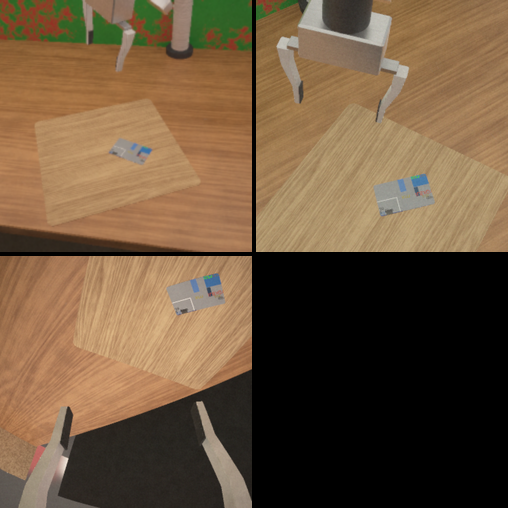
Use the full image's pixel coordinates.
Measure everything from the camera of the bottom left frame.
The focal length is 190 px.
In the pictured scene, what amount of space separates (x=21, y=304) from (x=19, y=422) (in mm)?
752

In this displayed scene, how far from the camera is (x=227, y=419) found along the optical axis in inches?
24.29

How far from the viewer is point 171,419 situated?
84.0 centimetres

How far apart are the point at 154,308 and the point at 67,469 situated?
1.371m

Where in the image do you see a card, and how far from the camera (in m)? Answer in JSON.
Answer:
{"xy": [197, 293], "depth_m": 0.253}

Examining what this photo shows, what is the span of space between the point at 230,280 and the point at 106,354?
11.00 inches

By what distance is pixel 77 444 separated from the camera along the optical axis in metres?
1.390

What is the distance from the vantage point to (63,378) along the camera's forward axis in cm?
48.4

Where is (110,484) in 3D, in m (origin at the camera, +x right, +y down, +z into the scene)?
(-0.080, 0.537, 0.869)

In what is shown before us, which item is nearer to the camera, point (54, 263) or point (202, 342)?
point (54, 263)

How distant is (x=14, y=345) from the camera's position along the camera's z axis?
41.7cm

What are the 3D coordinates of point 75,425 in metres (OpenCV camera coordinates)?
(-0.203, 0.177, 0.720)

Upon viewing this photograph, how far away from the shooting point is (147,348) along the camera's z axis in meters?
0.358

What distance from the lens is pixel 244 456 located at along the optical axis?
0.491 meters

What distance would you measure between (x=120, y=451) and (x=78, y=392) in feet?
1.908

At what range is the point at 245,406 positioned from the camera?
58.5 centimetres
